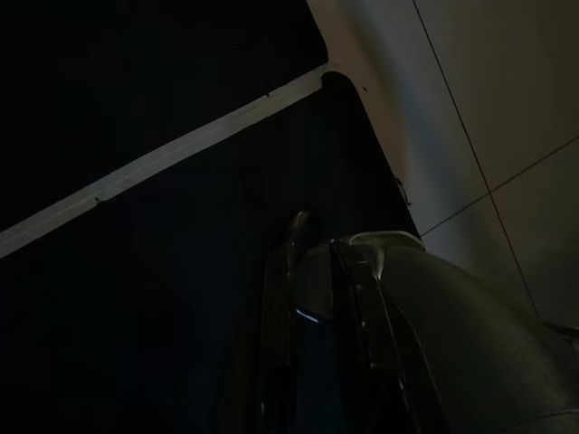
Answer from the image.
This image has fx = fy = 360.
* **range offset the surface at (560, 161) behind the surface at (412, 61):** 115 mm
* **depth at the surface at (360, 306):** 78 mm
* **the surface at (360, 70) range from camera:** 697 mm
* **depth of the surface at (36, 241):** 588 mm
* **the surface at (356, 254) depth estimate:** 95 mm
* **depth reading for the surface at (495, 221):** 824 mm
